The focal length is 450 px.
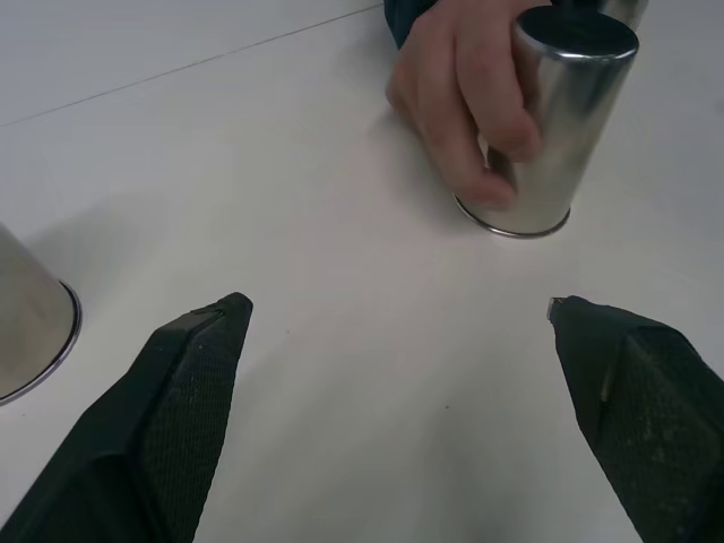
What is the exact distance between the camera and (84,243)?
0.198 meters

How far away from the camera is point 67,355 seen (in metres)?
0.166

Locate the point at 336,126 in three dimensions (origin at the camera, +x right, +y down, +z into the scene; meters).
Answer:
(-0.015, -0.085, 0.258)

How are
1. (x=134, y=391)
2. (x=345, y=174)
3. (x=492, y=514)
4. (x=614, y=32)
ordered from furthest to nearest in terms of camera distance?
1. (x=345, y=174)
2. (x=614, y=32)
3. (x=492, y=514)
4. (x=134, y=391)

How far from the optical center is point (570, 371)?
0.297 feet

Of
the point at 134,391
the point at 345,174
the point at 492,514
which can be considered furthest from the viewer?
the point at 345,174

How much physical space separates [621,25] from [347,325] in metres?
0.157

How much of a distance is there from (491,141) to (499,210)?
40 mm

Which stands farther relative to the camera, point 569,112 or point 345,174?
point 345,174

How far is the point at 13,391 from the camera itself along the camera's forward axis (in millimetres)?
157

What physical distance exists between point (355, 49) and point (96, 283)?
23.7cm

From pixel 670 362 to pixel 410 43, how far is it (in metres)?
0.177

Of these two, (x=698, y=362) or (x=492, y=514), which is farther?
(x=492, y=514)

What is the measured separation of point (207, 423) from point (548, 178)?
173 millimetres

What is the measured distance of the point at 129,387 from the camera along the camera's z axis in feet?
0.208

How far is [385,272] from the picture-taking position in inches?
7.63

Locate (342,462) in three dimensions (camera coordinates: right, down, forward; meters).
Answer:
(-0.006, 0.060, 0.141)

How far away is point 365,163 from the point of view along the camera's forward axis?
238mm

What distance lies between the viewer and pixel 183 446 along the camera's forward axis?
67 millimetres

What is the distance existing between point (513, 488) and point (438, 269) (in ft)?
0.303

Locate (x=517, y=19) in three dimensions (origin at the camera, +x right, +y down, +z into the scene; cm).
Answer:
(5.9, -9.7, 16.8)

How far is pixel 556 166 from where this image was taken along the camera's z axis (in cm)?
19.0

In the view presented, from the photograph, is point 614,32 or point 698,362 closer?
point 698,362
